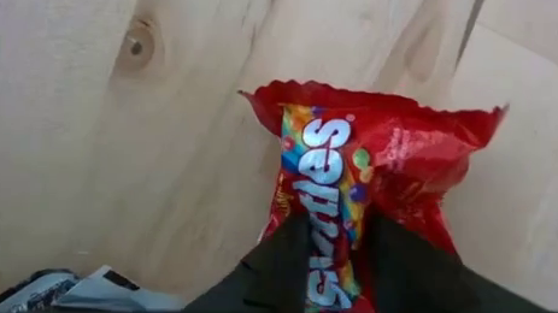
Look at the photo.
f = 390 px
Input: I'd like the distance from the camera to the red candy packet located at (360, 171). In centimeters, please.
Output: Around 8.6 centimeters.
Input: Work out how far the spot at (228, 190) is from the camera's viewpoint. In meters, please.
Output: Its depth is about 0.102 meters.
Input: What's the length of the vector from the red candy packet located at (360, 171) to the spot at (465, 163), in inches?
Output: Approximately 1.0 inches.
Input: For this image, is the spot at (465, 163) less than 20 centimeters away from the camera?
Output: yes
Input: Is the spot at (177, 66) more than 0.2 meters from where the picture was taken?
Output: no
